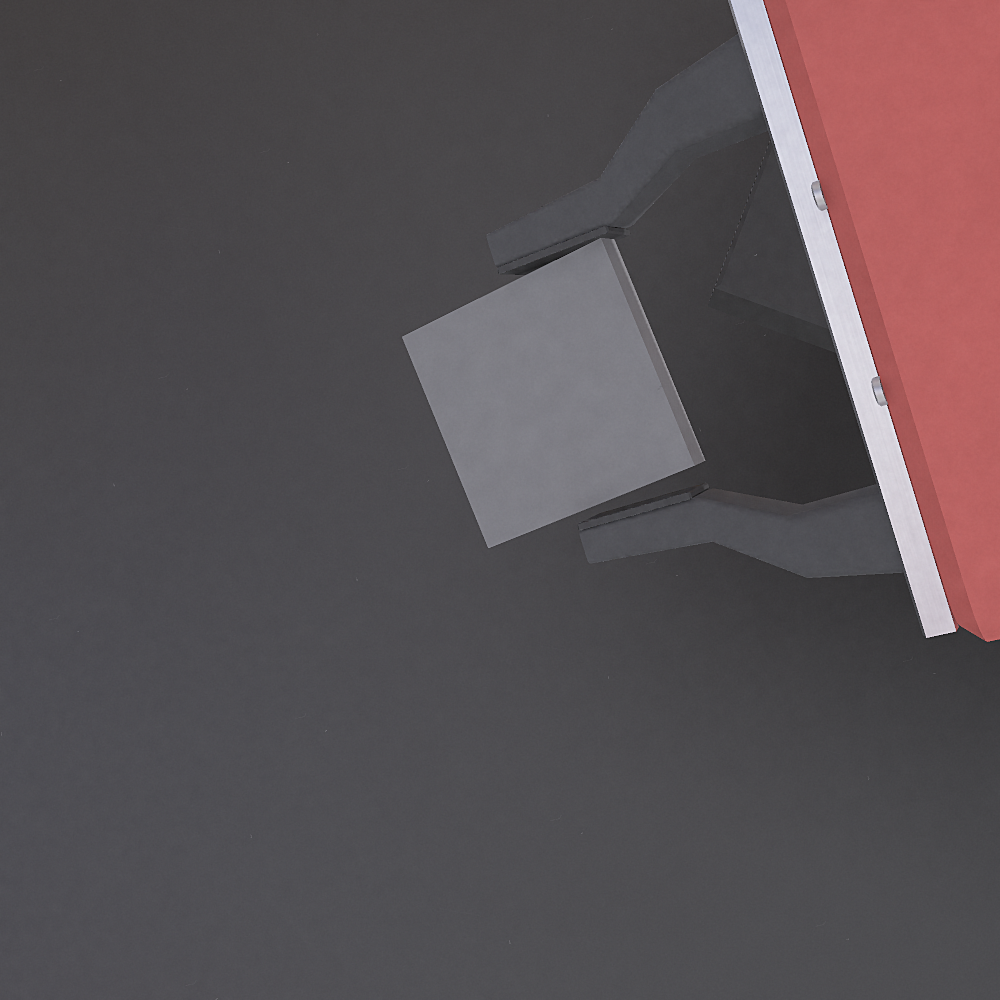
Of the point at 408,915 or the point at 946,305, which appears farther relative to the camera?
the point at 408,915

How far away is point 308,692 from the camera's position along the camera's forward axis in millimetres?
1200

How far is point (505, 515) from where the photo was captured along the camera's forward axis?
10.22 inches

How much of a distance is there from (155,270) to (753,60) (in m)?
1.133

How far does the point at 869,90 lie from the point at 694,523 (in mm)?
80

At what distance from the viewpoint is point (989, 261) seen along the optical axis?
0.207 meters

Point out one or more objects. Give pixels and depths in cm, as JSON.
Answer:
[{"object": "tile", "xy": [553, 394], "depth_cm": 25.2}]

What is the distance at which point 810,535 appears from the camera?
9.14 inches

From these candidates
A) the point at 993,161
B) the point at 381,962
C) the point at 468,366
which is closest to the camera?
the point at 993,161

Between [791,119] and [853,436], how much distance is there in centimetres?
105.5

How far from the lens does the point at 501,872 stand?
1168mm

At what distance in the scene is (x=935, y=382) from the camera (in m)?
0.213

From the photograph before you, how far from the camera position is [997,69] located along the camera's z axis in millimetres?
202

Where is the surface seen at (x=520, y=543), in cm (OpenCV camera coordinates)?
(1.9, 4.0, 122.3)

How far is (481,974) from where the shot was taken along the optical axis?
115.2 centimetres

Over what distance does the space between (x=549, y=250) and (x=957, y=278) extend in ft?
0.242

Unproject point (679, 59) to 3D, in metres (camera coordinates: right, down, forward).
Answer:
(0.178, -0.438, 1.313)

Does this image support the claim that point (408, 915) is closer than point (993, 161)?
No
